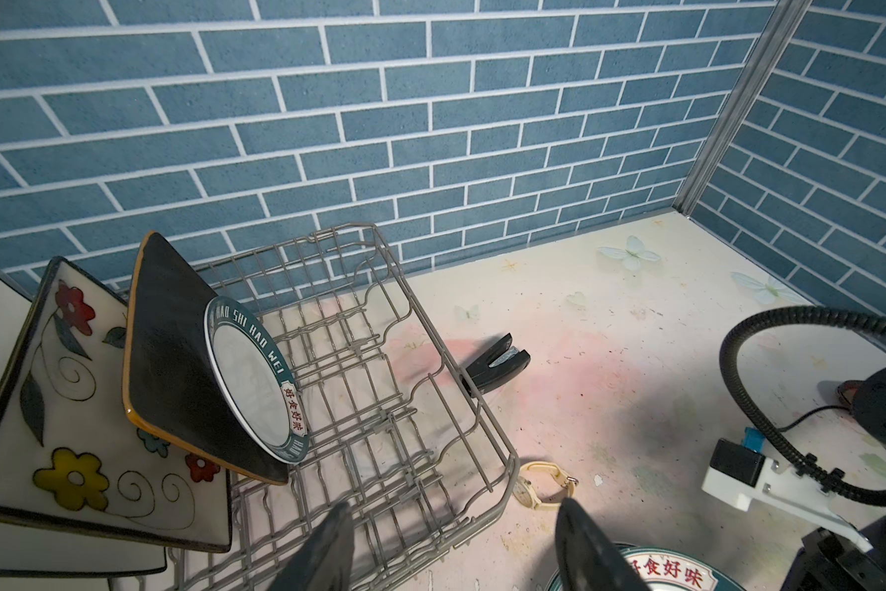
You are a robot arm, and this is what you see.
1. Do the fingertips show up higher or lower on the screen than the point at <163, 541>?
The fingertips are higher in the picture.
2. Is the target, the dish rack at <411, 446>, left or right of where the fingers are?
Left.
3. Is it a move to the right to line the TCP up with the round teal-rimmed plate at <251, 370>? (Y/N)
N
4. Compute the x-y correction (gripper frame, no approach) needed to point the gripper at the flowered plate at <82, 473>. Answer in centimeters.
The in-plane displacement from the gripper axis to the flowered plate at <82, 473> amounts to 25.6 cm to the left and 10.6 cm down.
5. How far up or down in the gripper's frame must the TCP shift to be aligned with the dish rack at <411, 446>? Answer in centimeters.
The TCP, moving up or down in the end effector's frame to center on the dish rack at <411, 446>, needs to go 22.6 cm down.
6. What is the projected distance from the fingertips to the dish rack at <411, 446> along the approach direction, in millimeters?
228 mm along the approach axis.
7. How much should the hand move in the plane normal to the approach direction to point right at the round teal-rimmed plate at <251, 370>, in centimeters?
Go 21.6 cm to the left and 12.3 cm down.
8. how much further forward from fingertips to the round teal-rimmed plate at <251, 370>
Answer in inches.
I'd say 9.1 in.
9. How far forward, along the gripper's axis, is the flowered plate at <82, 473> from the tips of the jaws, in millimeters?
The flowered plate at <82, 473>: 96 mm.
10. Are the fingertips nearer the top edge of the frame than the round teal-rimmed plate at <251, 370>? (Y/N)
N.
